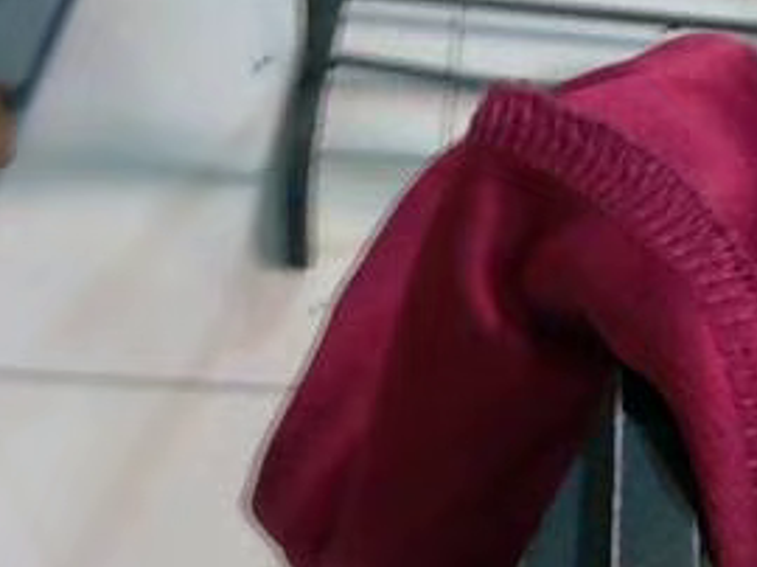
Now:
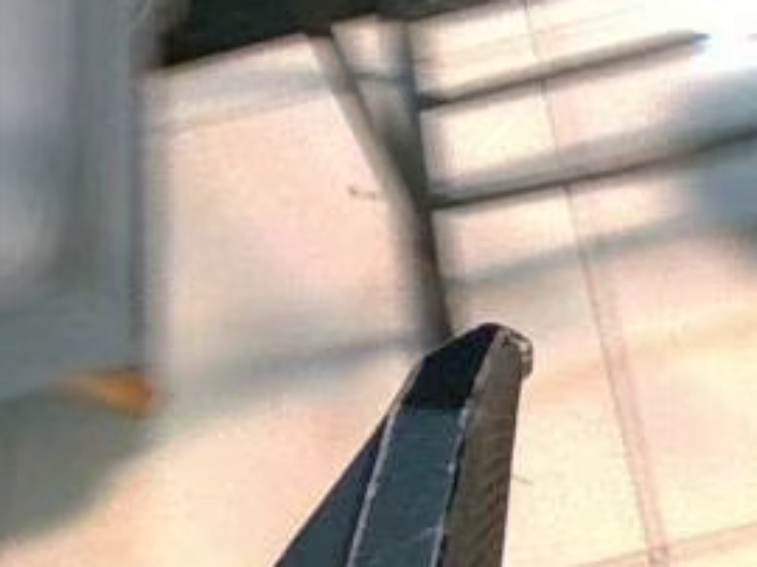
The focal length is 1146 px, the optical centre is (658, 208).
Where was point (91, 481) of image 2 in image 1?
out of view
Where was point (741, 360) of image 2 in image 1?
hidden
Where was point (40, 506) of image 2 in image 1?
out of view
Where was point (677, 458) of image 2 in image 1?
hidden
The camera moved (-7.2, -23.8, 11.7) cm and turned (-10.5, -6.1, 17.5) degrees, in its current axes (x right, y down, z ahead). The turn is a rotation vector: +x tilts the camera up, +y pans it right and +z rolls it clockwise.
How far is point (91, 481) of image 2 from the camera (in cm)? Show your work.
Match in image 1: out of view, so can't triangulate
Depth by eye: about 93.7 cm
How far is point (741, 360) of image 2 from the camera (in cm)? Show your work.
Match in image 1: hidden, so can't triangulate
Depth by eye: about 93.0 cm
